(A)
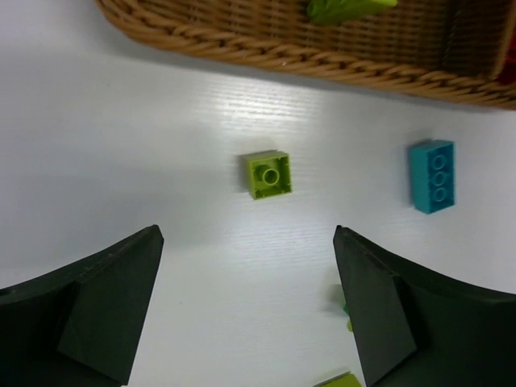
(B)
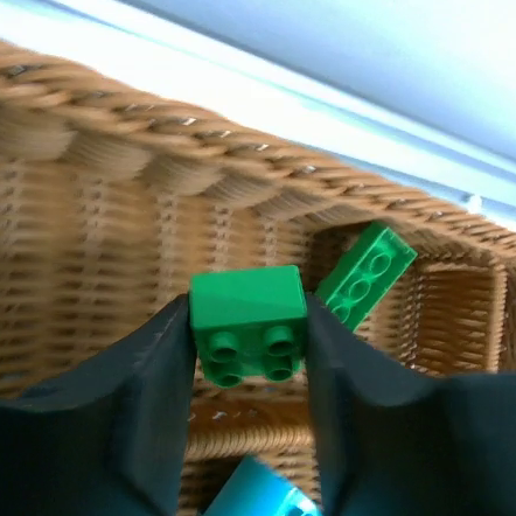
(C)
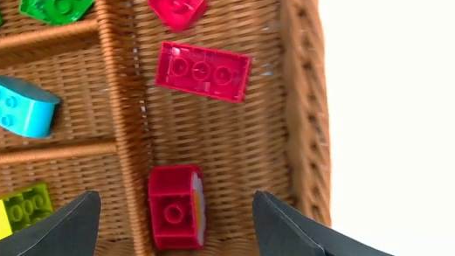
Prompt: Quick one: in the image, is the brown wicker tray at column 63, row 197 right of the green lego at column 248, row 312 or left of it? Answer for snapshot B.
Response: Left.

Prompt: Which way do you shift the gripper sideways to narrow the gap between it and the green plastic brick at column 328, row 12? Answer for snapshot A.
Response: Right.

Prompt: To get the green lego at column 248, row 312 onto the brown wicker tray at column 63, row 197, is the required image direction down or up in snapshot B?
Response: Up.

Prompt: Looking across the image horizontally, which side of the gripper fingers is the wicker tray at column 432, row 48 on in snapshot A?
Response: Right.

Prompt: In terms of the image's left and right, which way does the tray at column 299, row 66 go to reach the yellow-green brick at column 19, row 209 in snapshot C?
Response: Left.

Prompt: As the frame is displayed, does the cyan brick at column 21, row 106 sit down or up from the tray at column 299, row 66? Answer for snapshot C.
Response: Down.

